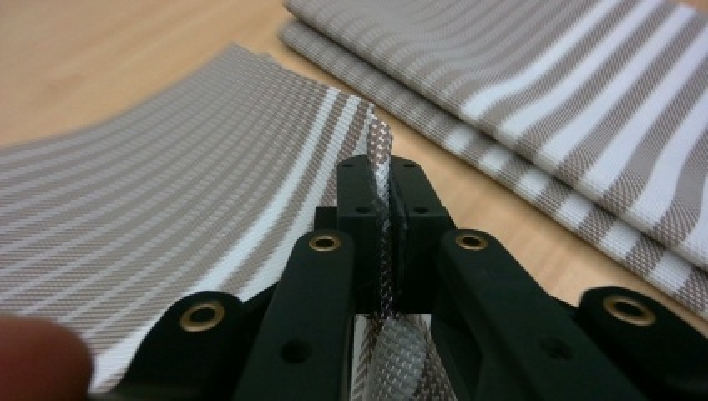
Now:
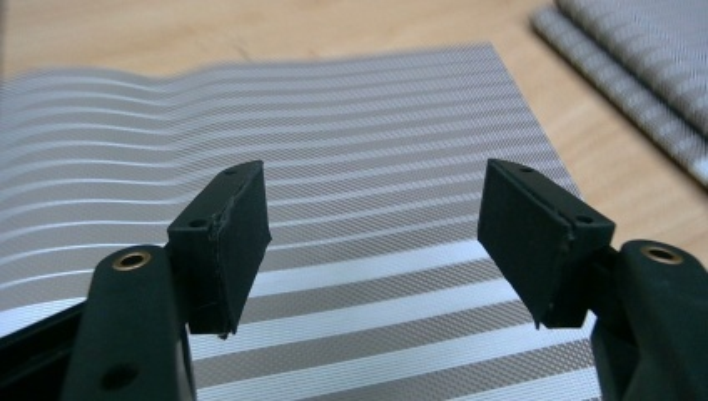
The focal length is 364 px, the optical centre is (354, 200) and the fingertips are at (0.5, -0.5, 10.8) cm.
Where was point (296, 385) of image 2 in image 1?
out of view
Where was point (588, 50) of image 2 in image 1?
[333, 55]
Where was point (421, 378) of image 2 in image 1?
out of view
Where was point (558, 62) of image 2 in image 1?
[318, 73]
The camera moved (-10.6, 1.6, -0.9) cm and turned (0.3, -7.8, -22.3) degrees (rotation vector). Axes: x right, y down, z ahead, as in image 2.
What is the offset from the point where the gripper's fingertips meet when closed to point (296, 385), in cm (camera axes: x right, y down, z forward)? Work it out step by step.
In image 1: out of view, so can't triangulate
Depth by eye ≈ 15.3 cm
Right of the camera = (x - centre x) × depth / focal length = (296 - 354) × 15.3 / 364 = -2.4 cm
Down from the camera = (y - centre y) × depth / focal length = (385 - 200) × 15.3 / 364 = 7.8 cm
From the fingertips = (right, down, depth) - fingertips = (-2.4, 7.8, 15.3) - (0.5, -0.5, 10.8) = (-2.9, 8.3, 4.5) cm
If I closed now, would that point be between the fingertips? no
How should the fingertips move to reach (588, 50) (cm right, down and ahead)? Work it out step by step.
In image 1: (333, 55)
Lens distortion: small
With the camera's turn undone = (333, 55) rotated by (-0.3, 7.8, 22.3) degrees = (438, 68)
Disparity in x = 438 - 588 = -150 px
Pixels from centre = 438 - 354 = 84 px
Depth = (focal length × move right - pixels from centre × move ahead) / disparity = (364 × (-10.6) - 84 × (-0.9)) / (-150) = (-3858.4 - (-75.6)) / (-150) = -3782.8 / (-150) = 25.2 cm
Right of the camera ≈ 16.4 cm
Down from the camera ≈ -10.5 cm
From the fingertips = (right, down, depth) - fingertips = (16.4, -10.5, 25.2) - (0.5, -0.5, 10.8) = (15.9, -10.0, 14.4) cm
If I closed now, would that point be between the fingertips? no
